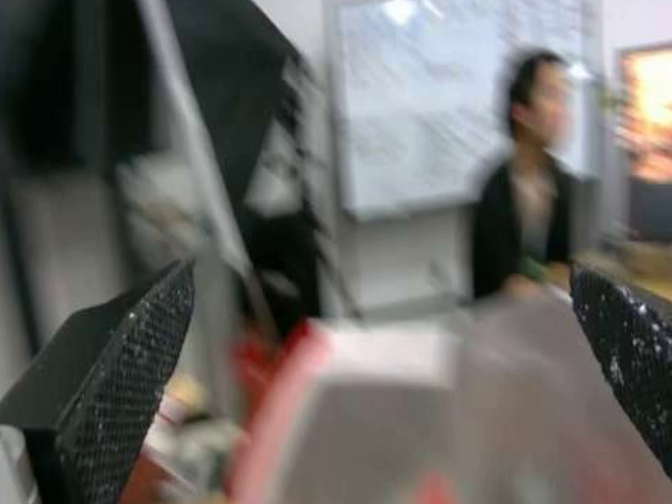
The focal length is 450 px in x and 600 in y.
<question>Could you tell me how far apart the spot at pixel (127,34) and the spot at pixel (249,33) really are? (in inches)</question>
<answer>About 12.5 in, straight-line.</answer>
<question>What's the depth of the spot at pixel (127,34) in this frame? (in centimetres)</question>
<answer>About 102.9 cm from the camera.</answer>
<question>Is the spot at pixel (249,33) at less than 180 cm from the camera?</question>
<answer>yep</answer>
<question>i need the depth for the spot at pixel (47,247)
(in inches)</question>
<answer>Depth: 43.9 in.</answer>
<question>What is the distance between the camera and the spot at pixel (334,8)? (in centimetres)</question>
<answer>The camera is 236.0 cm from the spot at pixel (334,8).</answer>
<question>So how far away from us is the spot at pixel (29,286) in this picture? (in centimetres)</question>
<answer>About 101.0 cm.</answer>
